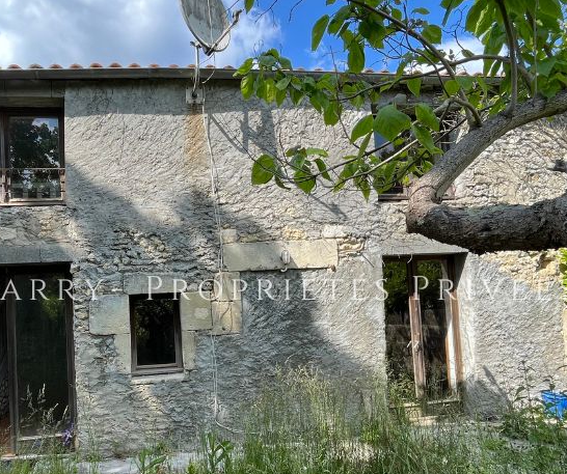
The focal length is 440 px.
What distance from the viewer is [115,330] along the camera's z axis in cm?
430

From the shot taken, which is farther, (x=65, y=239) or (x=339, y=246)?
(x=339, y=246)

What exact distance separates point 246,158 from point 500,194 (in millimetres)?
3072

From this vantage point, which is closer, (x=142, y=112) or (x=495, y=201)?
(x=142, y=112)

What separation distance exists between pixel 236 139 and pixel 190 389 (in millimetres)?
2783

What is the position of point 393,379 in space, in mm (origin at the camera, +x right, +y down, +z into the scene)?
(1235, 1669, 5212)

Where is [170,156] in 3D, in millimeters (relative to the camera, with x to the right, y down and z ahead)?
(-1250, -868, 4805)

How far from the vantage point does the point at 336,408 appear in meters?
3.11

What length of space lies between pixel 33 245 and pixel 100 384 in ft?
5.24

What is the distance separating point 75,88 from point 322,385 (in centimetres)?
389

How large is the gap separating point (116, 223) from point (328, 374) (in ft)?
9.22

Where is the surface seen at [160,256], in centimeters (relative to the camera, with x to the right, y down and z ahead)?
(-134, 22, 461)

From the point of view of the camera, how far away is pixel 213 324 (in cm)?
462

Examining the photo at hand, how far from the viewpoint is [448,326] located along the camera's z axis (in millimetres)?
5631

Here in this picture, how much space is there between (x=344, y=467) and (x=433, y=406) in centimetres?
294

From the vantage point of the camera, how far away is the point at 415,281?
18.3ft

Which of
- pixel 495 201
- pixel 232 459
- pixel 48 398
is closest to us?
pixel 232 459

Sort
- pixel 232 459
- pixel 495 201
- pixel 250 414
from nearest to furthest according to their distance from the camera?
pixel 232 459 < pixel 250 414 < pixel 495 201

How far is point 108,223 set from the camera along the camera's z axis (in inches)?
177

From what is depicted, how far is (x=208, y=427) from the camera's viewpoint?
4.35m

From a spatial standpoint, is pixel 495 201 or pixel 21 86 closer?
pixel 21 86

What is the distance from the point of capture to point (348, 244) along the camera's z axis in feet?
17.1

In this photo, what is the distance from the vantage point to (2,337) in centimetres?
429
